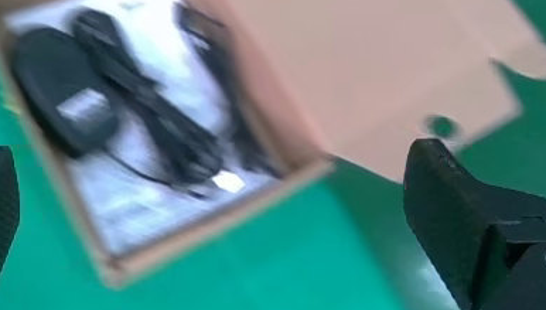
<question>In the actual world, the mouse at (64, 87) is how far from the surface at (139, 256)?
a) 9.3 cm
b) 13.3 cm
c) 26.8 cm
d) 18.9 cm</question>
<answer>b) 13.3 cm</answer>
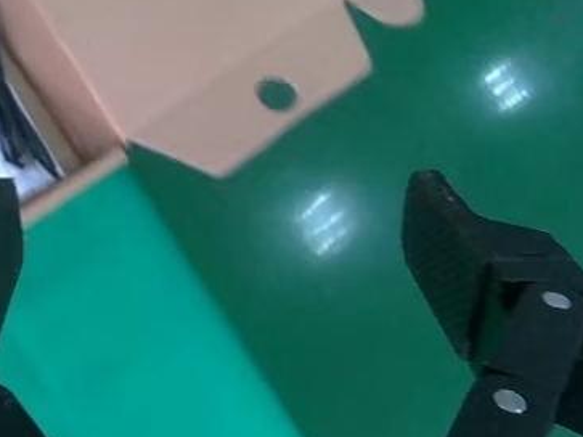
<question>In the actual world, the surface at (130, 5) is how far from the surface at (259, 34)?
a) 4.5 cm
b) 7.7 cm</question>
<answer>b) 7.7 cm</answer>
